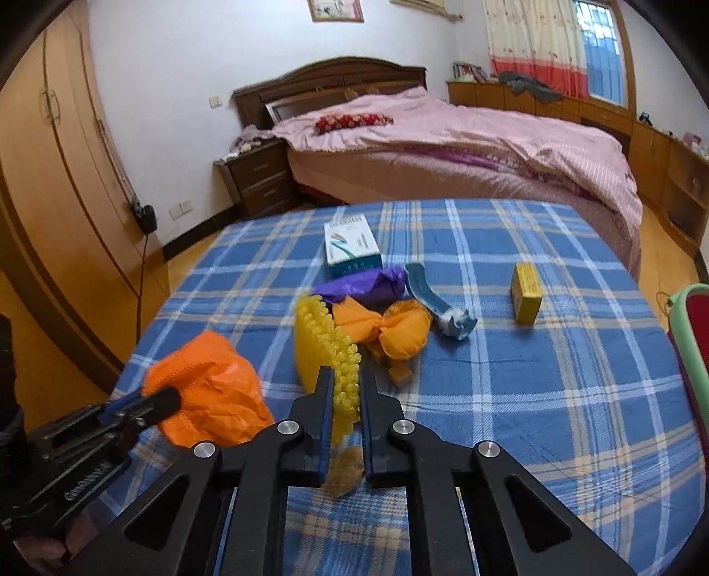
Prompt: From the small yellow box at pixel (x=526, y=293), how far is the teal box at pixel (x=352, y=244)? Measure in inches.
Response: Close to 6.4 inches.

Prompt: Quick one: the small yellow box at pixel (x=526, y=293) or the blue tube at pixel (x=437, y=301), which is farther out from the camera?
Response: That's the blue tube.

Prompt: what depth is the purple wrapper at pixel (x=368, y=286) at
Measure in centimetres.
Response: I'd say 21.1 centimetres.

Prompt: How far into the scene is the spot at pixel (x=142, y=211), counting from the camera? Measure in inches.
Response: About 45.6 inches.

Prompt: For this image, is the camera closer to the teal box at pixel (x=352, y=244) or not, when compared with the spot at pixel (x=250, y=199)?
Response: Yes

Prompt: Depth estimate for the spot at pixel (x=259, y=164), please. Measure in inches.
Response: Approximately 59.8 inches.

